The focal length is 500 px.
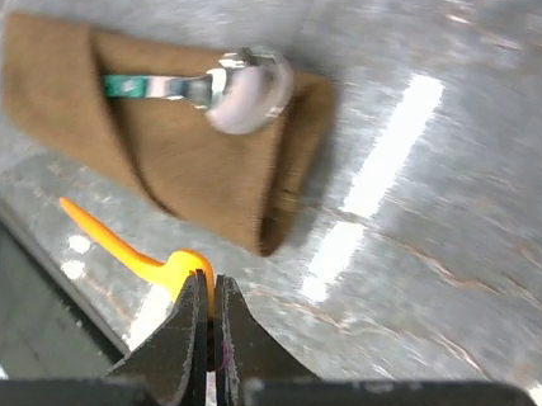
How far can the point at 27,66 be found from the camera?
1.062ft

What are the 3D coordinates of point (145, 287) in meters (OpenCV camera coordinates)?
(-0.080, 0.054, 0.310)

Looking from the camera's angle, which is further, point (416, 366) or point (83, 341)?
point (83, 341)

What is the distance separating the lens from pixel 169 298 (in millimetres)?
299

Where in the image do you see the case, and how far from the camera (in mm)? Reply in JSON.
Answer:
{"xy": [171, 154], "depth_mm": 261}

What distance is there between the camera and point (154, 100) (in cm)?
27.1

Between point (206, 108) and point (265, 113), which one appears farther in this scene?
point (206, 108)

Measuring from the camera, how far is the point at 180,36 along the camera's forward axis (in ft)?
0.91

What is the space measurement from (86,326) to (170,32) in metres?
0.21

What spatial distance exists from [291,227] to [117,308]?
15.2 centimetres

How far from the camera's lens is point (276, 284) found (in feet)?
0.83

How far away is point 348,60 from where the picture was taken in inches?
8.85

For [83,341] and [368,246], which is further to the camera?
[83,341]

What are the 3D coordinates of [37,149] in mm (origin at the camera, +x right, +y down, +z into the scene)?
(-181, -42, 369)

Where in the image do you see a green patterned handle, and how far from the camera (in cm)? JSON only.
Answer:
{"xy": [127, 85], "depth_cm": 27.5}

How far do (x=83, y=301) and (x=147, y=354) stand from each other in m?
0.29

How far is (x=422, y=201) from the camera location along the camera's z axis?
211 millimetres

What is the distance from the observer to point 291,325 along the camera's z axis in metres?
0.25

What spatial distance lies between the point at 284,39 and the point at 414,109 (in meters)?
0.07
